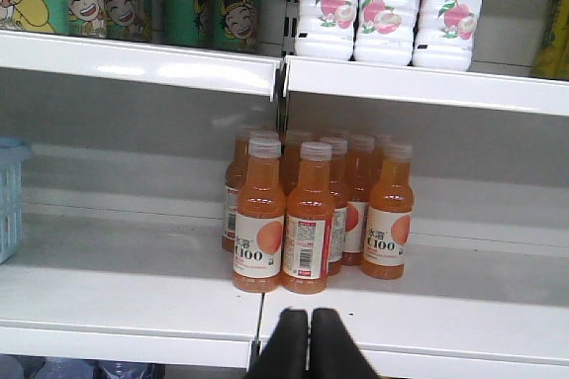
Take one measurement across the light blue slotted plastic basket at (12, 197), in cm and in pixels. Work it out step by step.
Actual size: about 15.6 cm
Edge pixels: (12, 138), (12, 254)
Size in pixels = 254 - 138 = 116 px
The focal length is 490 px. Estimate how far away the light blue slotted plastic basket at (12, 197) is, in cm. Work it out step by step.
Depth = focal length * actual size / size in pixels = 490 * 15.6 / 116 = 65.9 cm
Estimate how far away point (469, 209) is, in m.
0.863
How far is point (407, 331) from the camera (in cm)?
58.7
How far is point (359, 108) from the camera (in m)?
0.813
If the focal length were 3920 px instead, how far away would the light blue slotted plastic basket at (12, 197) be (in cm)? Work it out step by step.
Depth = focal length * actual size / size in pixels = 3920 * 15.6 / 116 = 527.2 cm
